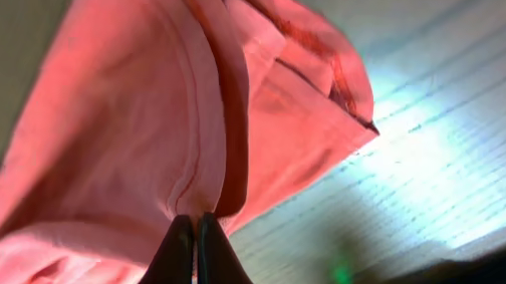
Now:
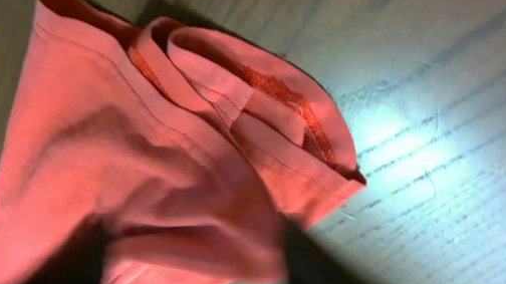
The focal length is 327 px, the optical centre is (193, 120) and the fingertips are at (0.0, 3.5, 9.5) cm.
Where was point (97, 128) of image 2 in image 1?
[138, 74]
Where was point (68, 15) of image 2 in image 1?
out of view
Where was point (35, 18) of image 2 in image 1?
out of view
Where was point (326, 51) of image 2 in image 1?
[342, 10]
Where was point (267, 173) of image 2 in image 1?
[292, 121]
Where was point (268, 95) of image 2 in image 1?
[303, 48]
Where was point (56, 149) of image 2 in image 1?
[92, 94]
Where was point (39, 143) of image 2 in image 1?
[74, 89]
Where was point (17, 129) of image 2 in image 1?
[53, 65]
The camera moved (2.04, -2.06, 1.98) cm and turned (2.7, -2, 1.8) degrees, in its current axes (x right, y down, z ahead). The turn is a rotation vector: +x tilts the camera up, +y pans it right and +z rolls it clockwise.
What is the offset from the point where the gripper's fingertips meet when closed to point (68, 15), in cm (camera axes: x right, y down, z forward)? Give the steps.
Match in image 1: out of view, so can't triangulate
Estimated depth ≈ 15.9 cm
Right of the camera = (x - centre x) · depth / focal length = (68 - 193) · 15.9 / 327 = -6.1 cm
Down from the camera = (y - centre y) · depth / focal length = (15 - 120) · 15.9 / 327 = -5.1 cm
From the fingertips = (right, down, depth) - fingertips = (-6.1, -5.1, 15.9) - (0.0, 3.5, 9.5) = (-6.1, -8.6, 6.4) cm
Between the fingers? no
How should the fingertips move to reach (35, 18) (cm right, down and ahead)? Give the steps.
Match in image 1: out of view, so can't triangulate
Estimated depth ≈ 15.9 cm
Right of the camera = (x - centre x) · depth / focal length = (35 - 193) · 15.9 / 327 = -7.7 cm
Down from the camera = (y - centre y) · depth / focal length = (18 - 120) · 15.9 / 327 = -5.0 cm
From the fingertips = (right, down, depth) - fingertips = (-7.7, -5.0, 15.9) - (0.0, 3.5, 9.5) = (-7.7, -8.5, 6.4) cm
Between the fingers? no
